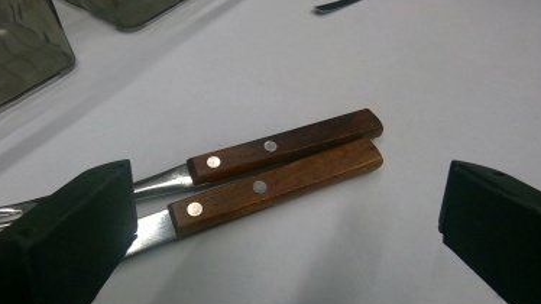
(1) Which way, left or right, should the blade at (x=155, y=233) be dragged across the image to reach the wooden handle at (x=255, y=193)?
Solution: right
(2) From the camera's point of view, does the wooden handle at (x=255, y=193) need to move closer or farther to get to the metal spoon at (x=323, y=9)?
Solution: farther
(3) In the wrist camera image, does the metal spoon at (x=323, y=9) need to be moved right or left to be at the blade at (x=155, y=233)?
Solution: left
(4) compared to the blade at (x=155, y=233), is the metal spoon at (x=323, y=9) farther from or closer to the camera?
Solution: farther
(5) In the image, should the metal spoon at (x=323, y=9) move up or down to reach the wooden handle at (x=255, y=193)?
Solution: down
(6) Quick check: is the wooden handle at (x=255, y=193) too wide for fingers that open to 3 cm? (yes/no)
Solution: no
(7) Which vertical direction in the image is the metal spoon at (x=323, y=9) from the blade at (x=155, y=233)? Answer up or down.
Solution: up
